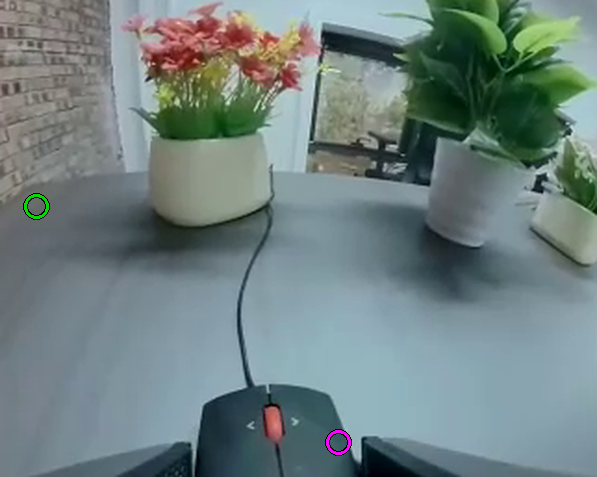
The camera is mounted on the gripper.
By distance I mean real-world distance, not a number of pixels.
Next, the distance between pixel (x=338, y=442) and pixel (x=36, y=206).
18.3 inches
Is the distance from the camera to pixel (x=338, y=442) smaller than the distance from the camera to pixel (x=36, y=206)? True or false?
true
